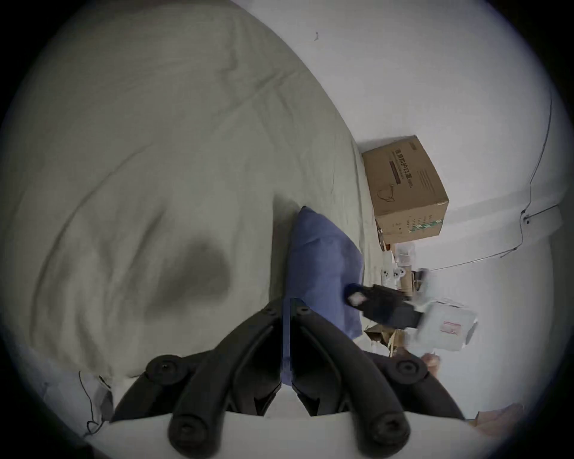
Q: Compute the depth of pixel <301, 180> in camera coordinates. Measure in cm.
A: ~27.1 centimeters
Q: For pixel <338, 245> and pixel <184, 133>, which is farther from the camera?
A: Pixel <338, 245>
Q: Quick one: depth of pixel <185, 118> in cm?
A: ~12.1 centimeters
Q: Is pixel <410, 175> at a shallower depth than pixel <203, 218>? Yes or no?
A: No
Q: what is distance of pixel <182, 215> to the camera
Measure in cm.
A: ~11.4 centimeters
